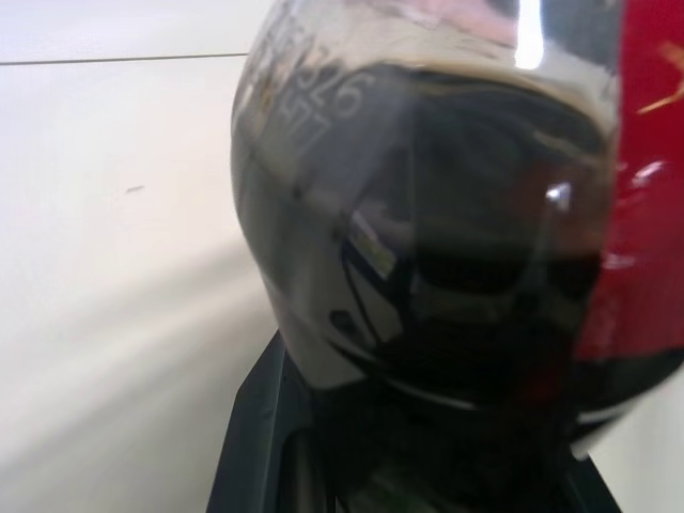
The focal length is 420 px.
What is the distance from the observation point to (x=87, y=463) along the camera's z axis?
0.103m

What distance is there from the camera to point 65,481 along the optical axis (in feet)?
0.326

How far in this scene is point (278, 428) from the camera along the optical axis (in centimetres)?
6.3

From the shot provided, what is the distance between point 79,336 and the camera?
0.122 meters

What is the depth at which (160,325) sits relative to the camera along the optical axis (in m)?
0.131

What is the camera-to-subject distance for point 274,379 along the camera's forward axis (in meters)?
0.074

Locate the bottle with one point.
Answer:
[428, 214]

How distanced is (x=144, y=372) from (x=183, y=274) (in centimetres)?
3.7

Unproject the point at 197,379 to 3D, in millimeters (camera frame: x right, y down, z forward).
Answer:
(-42, 36, 123)

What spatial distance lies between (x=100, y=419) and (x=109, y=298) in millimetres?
39

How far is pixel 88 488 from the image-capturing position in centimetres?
9.9

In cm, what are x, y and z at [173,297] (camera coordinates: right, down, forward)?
(-5.5, 1.3, 13.8)

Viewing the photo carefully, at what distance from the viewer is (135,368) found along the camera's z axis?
12.1 cm

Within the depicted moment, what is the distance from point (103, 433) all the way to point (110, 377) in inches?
0.61

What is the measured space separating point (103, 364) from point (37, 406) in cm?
1.7
